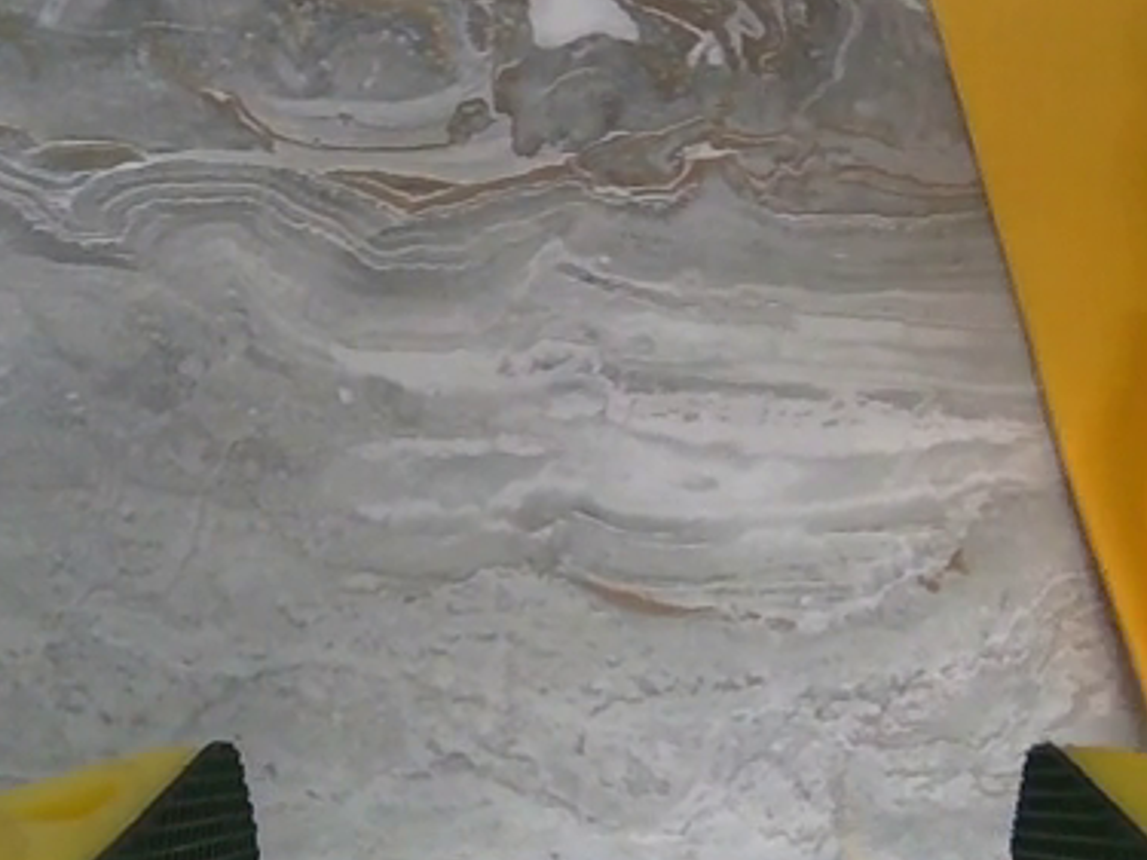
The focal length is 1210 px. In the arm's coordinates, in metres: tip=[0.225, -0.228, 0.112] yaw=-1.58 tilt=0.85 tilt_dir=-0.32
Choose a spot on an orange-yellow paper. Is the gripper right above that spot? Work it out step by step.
Orange-yellow paper: at (1124, 16)
Going straight down, the gripper lands at: (418, 807)
Gap right in the picture ~ 0.137 m
Gap up in the picture ~ 0.157 m
Picture right, in the arm's axes = (cos(yaw), sin(yaw)) = (cos(-1.58), sin(-1.58)) = (-0.009, -1.000)
Picture up, in the arm's axes = (-sin(yaw), cos(yaw)) = (1.000, -0.009)
Move = gap right * picture right + gap up * picture up = 0.137 * (-0.009, -1.000) + 0.157 * (1.000, -0.009) = (0.156, -0.138) m
New position = tip + move = (0.225, -0.228) + (0.156, -0.138) = (0.381, -0.366) m
Length of the move = sqrt(0.156**2 + (-0.138)**2) = 0.208 m
Lined up (within 0.02 m)? 0.208 >= 0.02, so no
